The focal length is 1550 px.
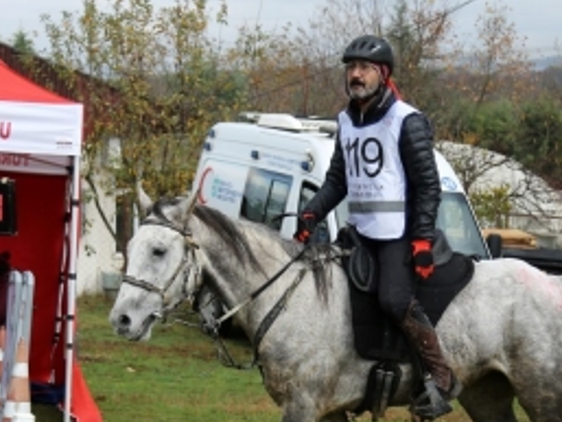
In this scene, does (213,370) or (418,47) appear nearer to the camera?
(213,370)

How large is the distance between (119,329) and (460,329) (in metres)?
1.78

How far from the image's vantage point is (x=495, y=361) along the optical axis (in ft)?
27.0

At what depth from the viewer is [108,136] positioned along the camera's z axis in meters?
27.5

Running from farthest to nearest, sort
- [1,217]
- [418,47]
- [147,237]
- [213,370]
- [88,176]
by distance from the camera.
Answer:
1. [418,47]
2. [88,176]
3. [213,370]
4. [1,217]
5. [147,237]

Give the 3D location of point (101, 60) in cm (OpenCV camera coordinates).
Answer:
(-323, -272, 2786)

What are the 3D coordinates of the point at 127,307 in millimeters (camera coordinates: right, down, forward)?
(-777, 489, 7824)

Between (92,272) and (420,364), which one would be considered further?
(92,272)

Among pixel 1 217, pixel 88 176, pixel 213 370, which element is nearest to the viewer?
pixel 1 217

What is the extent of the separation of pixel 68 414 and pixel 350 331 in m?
6.02

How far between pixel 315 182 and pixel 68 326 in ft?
22.6

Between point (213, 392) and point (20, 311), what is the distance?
4523 millimetres

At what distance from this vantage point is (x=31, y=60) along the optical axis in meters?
28.5

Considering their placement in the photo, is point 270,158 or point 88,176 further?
point 88,176

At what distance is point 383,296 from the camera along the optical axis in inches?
309

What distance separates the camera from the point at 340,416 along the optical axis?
816cm

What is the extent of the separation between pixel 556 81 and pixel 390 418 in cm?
6092

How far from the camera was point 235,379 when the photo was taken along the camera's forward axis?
59.9 ft

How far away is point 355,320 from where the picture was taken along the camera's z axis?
8.01 m

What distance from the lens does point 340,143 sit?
8314 millimetres

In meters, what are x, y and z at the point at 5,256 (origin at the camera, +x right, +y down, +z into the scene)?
(-2.67, 0.44, 14.89)

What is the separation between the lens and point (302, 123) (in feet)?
70.6

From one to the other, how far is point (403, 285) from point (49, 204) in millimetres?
8981
